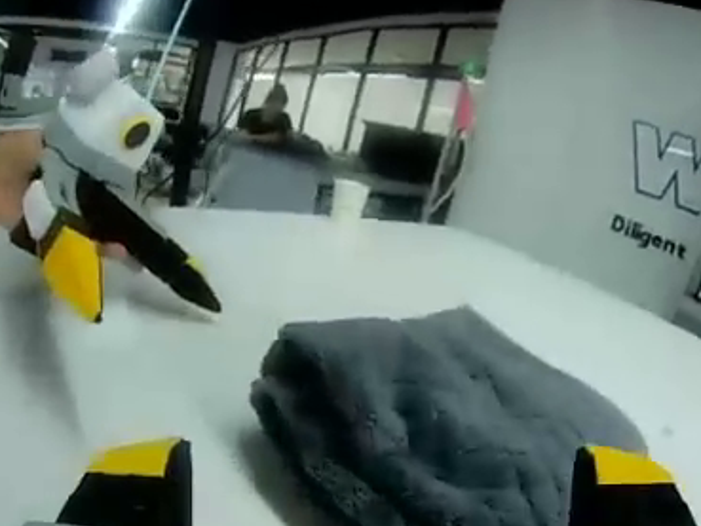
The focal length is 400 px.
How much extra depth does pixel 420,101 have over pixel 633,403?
3.50 m
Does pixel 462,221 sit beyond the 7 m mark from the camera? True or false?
False
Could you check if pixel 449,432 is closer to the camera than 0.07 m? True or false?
False
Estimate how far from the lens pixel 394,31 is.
4.02 m
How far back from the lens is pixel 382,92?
4.18 m
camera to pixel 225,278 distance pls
0.41 m
